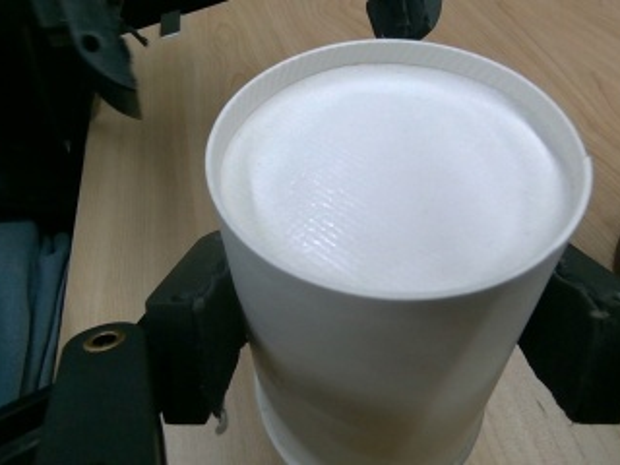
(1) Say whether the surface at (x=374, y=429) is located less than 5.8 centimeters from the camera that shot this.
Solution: nope
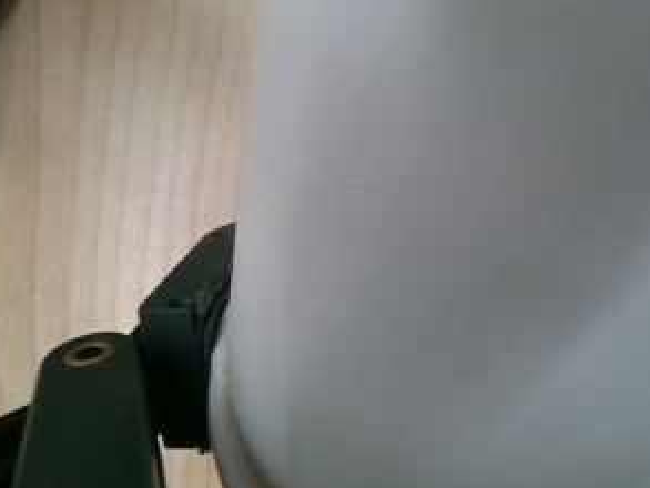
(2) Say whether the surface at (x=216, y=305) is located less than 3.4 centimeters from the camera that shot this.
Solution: nope
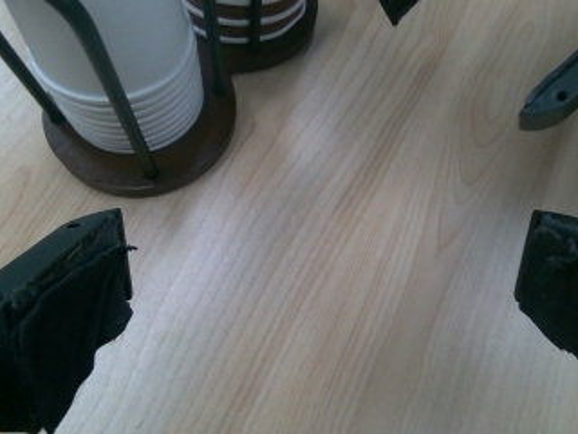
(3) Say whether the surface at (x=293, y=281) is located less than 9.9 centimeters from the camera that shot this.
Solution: nope
